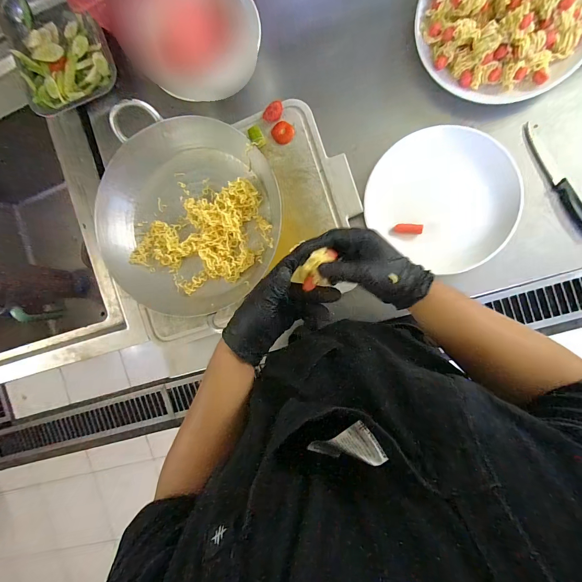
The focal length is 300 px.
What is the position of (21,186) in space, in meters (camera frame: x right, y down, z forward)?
(-0.889, -0.346, 0.987)

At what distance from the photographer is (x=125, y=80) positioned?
59.8 cm

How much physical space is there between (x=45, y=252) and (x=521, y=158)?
136.7cm

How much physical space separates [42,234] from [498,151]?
1.332 m

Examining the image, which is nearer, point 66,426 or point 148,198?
point 148,198

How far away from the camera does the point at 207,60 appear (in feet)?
1.659

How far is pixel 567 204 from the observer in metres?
0.472

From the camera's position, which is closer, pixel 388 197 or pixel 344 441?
pixel 344 441

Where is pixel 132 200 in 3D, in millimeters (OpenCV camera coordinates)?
(-291, -166, 550)

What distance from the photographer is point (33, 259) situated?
1.024m

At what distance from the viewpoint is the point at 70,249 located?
1.136 metres

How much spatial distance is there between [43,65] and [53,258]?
0.690 meters

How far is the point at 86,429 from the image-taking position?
1.911m

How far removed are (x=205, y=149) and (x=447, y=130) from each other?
400 mm

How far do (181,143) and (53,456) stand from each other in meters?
2.248

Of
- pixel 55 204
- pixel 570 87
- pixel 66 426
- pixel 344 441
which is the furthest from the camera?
pixel 66 426

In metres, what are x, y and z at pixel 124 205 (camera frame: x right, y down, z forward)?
(-0.304, -0.156, 0.545)

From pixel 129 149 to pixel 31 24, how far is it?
0.400 m

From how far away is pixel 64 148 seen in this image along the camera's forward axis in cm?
63.4

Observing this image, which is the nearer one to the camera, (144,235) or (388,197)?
(388,197)

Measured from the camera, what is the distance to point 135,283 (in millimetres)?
544

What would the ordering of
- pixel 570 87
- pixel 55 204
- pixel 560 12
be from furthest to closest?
pixel 55 204 → pixel 570 87 → pixel 560 12

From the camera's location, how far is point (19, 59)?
0.569 meters
